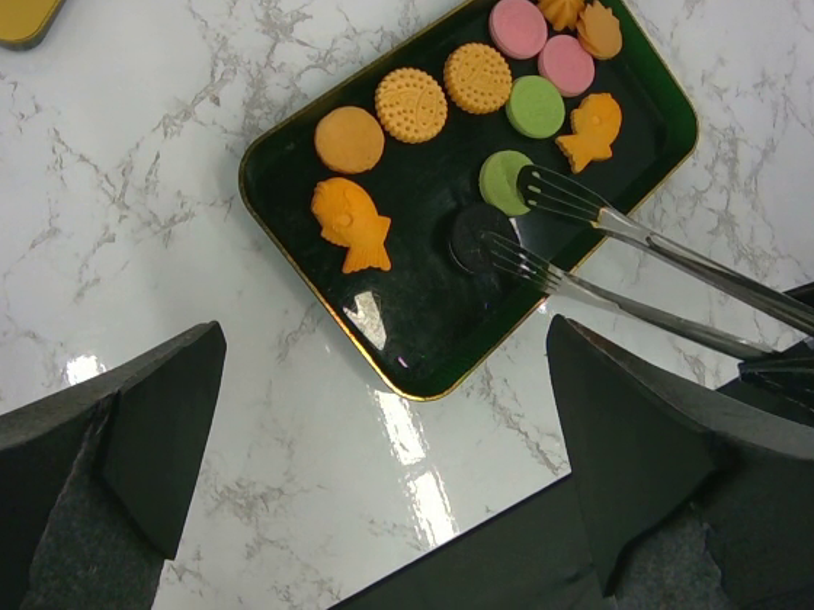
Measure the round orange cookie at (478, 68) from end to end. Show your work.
Actual span ≈ 4.8 cm
Edge pixels: (478, 44), (478, 114)
Apparent span = 114 - 44 = 70 px
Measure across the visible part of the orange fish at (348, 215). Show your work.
Actual span ≈ 6.1 cm
Edge pixels: (327, 180), (381, 270)
Apparent span = √((381 - 327)² + (270 - 180)²) = 105 px
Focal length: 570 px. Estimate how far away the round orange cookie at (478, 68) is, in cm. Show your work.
Distance = focal length · actual span / apparent span = 570 · 4.8 / 70 = 39.1 cm
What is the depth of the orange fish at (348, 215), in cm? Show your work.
Distance = focal length · actual span / apparent span = 570 · 6.1 / 105 = 33.1 cm
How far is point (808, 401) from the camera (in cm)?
27.1
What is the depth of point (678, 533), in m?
0.082
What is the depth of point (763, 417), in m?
0.083
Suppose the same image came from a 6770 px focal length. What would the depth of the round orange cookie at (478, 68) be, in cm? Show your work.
Distance = focal length · actual span / apparent span = 6770 · 4.8 / 70 = 464.2 cm
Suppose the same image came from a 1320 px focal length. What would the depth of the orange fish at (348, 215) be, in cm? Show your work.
Distance = focal length · actual span / apparent span = 1320 · 6.1 / 105 = 76.7 cm
